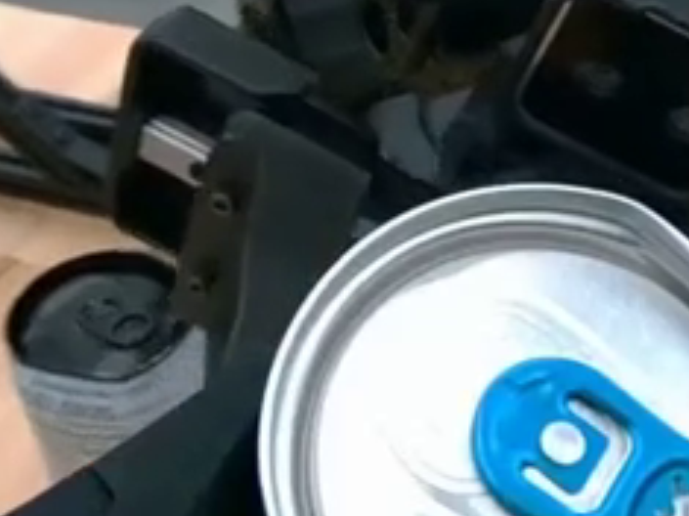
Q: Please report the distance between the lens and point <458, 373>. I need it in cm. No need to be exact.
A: 9
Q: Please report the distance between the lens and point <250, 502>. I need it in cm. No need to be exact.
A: 8
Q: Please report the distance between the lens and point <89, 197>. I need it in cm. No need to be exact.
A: 55
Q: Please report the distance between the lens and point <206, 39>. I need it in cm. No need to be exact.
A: 19
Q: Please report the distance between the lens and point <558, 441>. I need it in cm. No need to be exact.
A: 8
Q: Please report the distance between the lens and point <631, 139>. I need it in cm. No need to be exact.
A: 16
